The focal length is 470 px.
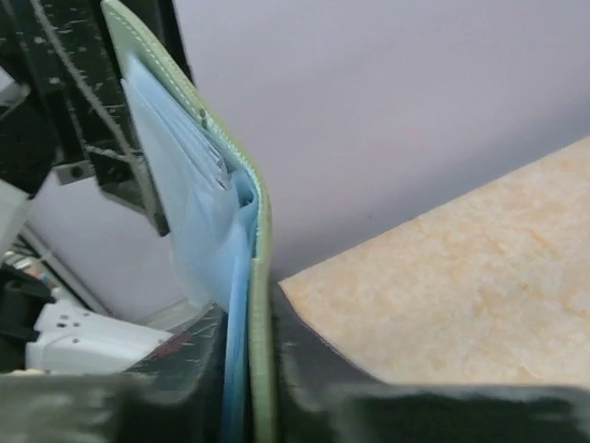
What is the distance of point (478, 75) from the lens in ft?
2.400

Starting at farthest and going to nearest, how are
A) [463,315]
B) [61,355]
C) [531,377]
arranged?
1. [463,315]
2. [531,377]
3. [61,355]

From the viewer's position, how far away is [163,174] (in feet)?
0.462

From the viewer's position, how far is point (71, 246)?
0.741 m

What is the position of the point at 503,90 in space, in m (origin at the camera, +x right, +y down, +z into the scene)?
(0.327, -0.206, 0.754)

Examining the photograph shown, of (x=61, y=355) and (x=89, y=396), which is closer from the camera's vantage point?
(x=89, y=396)

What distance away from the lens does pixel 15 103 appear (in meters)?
0.278

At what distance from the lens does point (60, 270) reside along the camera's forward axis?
74.5 cm

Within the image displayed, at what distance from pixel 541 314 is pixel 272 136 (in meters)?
0.433

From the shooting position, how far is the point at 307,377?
2.93 inches

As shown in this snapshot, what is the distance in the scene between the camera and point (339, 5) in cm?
63.3

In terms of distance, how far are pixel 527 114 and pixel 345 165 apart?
30.9 cm

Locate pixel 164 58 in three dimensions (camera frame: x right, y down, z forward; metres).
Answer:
(-0.034, -0.043, 0.120)

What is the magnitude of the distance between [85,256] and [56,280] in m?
0.059

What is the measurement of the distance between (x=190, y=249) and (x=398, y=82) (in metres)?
0.637

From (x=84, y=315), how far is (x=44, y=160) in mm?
228

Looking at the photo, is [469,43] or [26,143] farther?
[469,43]

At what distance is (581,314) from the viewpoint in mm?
558

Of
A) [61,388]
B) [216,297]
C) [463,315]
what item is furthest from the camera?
[463,315]

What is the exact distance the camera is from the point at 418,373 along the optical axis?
57.9cm

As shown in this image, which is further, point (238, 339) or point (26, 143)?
point (26, 143)

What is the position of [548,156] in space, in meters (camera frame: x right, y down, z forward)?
(0.406, -0.104, 0.773)

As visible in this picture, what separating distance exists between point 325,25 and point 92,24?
20.05 inches
